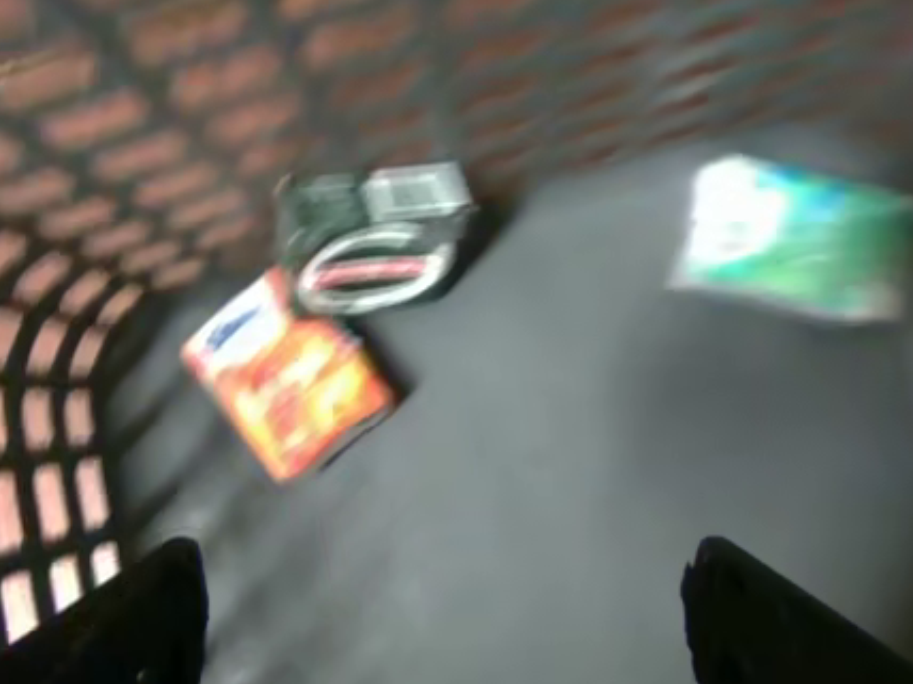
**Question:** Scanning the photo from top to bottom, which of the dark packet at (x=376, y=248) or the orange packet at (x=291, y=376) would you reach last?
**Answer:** The orange packet.

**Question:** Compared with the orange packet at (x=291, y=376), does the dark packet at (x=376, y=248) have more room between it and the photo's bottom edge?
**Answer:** Yes.

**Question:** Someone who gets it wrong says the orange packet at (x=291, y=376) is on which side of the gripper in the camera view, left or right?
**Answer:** Right.

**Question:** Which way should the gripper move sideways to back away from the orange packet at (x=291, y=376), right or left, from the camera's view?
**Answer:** Right.

